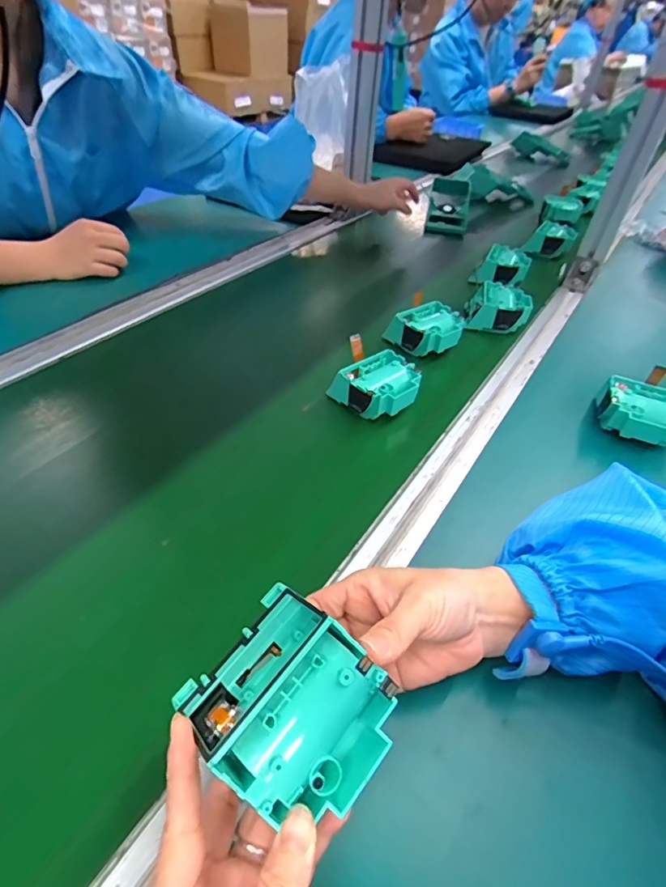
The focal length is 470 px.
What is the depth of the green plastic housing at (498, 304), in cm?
64.6
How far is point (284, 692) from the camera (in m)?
0.20
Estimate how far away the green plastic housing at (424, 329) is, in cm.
58.5
